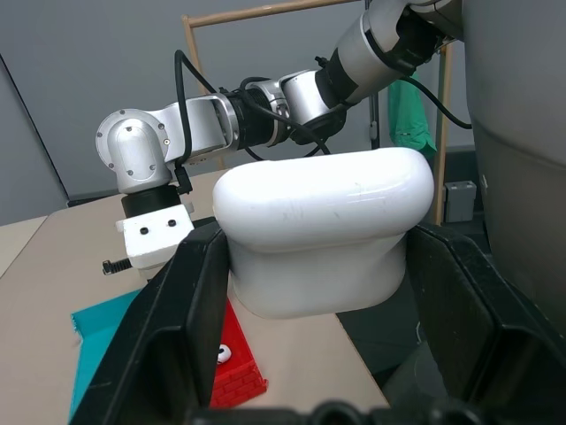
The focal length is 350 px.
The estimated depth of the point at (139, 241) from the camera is 264 mm.
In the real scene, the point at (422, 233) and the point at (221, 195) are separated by 52 mm, point to point.
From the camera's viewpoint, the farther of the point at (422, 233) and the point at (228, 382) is the point at (228, 382).
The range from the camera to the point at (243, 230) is 81 mm.
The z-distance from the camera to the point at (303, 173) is 82 mm.
